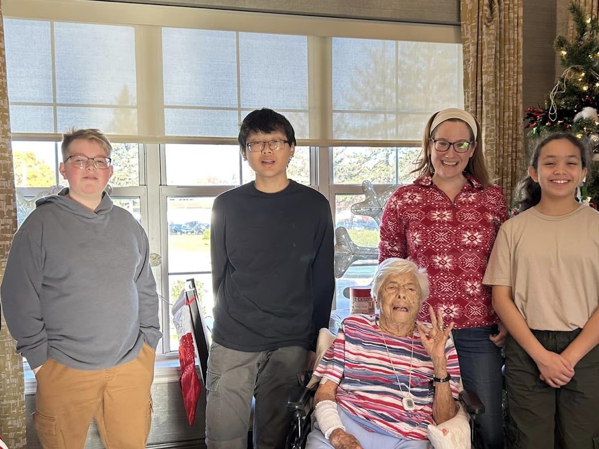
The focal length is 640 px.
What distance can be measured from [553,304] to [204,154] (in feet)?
6.57

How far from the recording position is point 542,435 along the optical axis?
2.25 m

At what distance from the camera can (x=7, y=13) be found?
3054mm

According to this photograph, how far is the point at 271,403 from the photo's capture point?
2.30m

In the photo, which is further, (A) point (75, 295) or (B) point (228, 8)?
(B) point (228, 8)

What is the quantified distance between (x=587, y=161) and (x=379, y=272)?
873 mm

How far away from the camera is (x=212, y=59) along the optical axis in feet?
10.9

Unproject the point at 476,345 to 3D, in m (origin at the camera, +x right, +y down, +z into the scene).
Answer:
(0.67, 0.46, 2.38)

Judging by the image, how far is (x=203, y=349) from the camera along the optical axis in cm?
304

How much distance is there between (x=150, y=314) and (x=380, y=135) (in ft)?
5.57

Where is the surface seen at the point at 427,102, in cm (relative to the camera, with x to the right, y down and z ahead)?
(73, -70, 361)

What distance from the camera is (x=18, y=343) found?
7.46 feet

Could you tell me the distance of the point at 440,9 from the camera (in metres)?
3.57

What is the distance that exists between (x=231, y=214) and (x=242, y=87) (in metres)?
1.25

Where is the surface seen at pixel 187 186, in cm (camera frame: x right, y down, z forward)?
(-60, -20, 345)

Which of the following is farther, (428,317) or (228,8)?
(228,8)

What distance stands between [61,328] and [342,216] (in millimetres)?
1814

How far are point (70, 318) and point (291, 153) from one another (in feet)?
3.26

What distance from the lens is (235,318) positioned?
7.56 ft

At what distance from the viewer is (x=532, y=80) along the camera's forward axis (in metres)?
3.73

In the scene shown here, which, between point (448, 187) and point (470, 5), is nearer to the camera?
point (448, 187)
